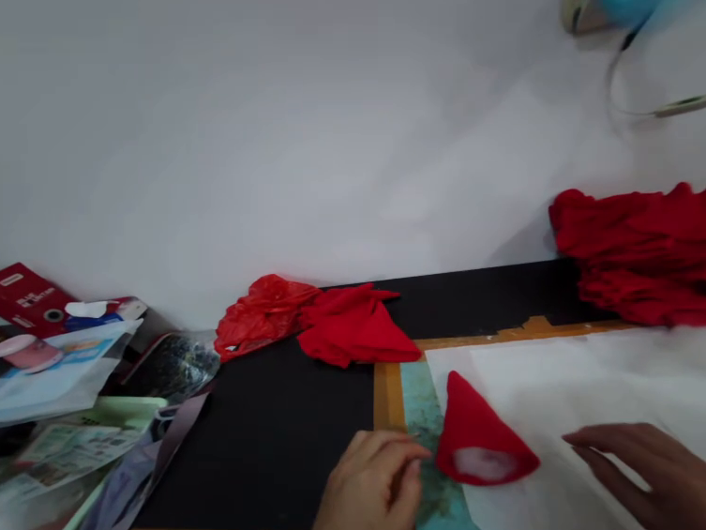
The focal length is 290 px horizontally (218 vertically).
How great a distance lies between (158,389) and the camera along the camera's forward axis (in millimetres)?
772

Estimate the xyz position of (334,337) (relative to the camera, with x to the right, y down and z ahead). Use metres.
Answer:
(-0.031, 0.164, 0.486)

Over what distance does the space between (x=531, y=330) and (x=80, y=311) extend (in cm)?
101.6

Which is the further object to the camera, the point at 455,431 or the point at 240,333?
the point at 240,333

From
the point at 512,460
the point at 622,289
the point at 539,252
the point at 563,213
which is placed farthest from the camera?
the point at 539,252

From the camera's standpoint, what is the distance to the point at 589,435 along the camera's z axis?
0.242 m

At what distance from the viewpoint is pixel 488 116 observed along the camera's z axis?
467 mm

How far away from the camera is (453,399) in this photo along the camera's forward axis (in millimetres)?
360

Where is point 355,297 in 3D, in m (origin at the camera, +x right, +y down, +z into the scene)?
(0.004, 0.088, 0.585)

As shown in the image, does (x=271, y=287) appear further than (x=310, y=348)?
Yes

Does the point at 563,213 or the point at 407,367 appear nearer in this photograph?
the point at 407,367

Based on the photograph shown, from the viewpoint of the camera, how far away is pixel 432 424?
358mm

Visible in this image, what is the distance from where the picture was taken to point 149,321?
882 millimetres

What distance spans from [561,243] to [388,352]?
42.5 cm

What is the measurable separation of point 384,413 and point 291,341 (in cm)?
25.0

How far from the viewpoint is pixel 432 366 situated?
1.444 feet

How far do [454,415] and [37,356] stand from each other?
842 mm

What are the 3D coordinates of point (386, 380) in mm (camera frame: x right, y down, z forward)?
(51, 236, 436)

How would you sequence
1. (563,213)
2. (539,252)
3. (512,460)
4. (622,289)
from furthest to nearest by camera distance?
1. (539,252)
2. (563,213)
3. (622,289)
4. (512,460)

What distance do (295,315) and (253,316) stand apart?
0.300ft

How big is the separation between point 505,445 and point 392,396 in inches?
6.14

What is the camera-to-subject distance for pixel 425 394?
398mm

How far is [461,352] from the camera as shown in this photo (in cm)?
45.8
